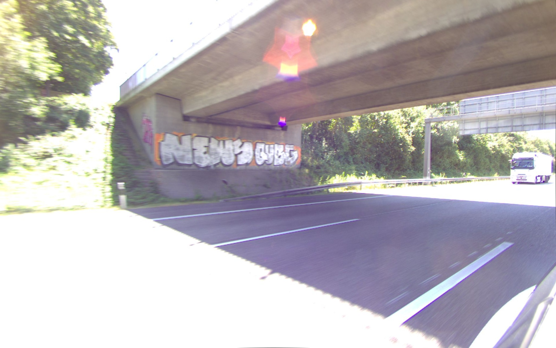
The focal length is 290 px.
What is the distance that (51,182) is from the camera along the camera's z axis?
499 inches

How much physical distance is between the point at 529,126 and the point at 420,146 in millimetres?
13475

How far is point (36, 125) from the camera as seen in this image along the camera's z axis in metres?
16.7

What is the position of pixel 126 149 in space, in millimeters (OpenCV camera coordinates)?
(-9751, -1333, 18993)

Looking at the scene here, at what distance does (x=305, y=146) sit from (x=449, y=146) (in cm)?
2499

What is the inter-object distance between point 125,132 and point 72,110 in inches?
132

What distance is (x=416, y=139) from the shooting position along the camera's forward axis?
37644mm

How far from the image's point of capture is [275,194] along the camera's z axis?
16.6 meters

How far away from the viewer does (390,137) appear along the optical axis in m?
32.9

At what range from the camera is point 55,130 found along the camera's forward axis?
16.4 meters

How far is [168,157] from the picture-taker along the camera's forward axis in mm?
19067

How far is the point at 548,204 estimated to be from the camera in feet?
41.0

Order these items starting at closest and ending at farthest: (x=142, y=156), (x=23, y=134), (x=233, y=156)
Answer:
(x=23, y=134)
(x=142, y=156)
(x=233, y=156)

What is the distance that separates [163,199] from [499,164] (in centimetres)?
7324

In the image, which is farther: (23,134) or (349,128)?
(349,128)

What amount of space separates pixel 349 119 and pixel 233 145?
1548 centimetres

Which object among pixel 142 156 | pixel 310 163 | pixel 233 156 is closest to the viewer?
pixel 142 156

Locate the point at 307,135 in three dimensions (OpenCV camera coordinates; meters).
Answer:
(3.83, -4.00, 33.67)

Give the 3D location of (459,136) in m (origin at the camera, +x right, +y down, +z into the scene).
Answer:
(28.18, -5.05, 43.83)

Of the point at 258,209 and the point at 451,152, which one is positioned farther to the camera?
the point at 451,152

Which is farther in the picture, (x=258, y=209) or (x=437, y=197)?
(x=437, y=197)

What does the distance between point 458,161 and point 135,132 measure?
163 feet

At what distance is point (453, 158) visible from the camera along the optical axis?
47.1 metres
